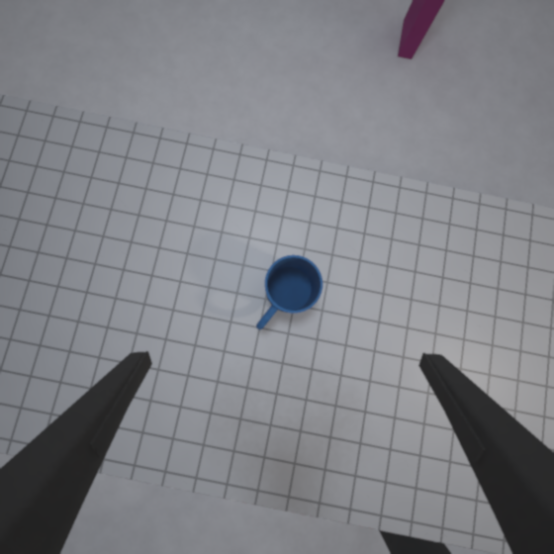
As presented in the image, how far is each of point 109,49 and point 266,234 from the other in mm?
1813

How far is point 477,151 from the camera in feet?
4.830

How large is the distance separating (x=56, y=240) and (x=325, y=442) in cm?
49.1

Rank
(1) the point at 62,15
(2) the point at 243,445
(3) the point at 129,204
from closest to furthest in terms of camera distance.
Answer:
(2) the point at 243,445, (3) the point at 129,204, (1) the point at 62,15

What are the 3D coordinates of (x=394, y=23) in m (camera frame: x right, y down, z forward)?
(0.663, -1.436, 1.555)

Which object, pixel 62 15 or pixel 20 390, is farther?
pixel 62 15

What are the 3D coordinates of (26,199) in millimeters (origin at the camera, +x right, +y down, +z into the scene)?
(-381, -118, 417)

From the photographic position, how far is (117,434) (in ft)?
1.248

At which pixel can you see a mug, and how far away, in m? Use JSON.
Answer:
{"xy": [291, 286], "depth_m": 0.408}

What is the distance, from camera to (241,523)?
1221 millimetres

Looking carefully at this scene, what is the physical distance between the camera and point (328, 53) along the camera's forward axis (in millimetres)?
1520

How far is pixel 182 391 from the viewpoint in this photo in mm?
390

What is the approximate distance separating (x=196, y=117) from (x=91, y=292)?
53.95 inches

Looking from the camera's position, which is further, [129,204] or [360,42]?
[360,42]

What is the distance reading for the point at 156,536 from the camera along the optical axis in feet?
3.956

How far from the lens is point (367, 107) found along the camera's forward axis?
58.54 inches

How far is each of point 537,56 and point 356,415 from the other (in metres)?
2.298

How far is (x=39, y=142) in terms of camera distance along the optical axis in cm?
42.9
